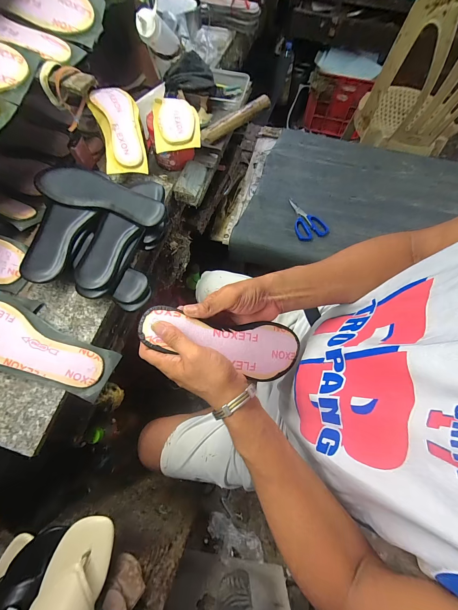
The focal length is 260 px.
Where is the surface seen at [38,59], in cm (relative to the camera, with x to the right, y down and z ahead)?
(-32.7, -42.1, 45.1)

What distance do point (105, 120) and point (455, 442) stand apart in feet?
2.361

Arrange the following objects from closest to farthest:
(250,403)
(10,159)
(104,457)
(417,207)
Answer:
1. (250,403)
2. (10,159)
3. (417,207)
4. (104,457)

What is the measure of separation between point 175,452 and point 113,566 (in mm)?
185

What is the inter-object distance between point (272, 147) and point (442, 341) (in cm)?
86.5

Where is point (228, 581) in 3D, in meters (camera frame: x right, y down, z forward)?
(-0.002, 0.548, 0.519)

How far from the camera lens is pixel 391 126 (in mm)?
1065

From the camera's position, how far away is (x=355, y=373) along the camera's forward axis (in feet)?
0.979

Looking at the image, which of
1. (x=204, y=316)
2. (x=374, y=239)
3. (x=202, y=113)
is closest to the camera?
(x=204, y=316)

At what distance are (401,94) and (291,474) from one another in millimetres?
1477

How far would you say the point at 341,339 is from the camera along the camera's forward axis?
1.171 feet

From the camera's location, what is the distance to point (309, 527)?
0.901 ft

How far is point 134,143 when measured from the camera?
0.544 metres

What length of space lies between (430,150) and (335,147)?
1.435 ft

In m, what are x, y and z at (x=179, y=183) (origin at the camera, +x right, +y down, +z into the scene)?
(-0.114, -0.280, 0.606)

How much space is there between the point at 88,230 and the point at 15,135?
1.103 ft

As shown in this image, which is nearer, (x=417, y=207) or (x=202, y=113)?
(x=202, y=113)

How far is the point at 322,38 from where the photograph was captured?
1.223 meters

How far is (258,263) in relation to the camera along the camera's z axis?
0.833 meters

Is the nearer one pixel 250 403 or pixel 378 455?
pixel 378 455

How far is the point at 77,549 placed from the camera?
0.394 metres

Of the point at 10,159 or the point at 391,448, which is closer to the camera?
the point at 391,448

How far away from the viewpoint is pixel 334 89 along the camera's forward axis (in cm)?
136.6
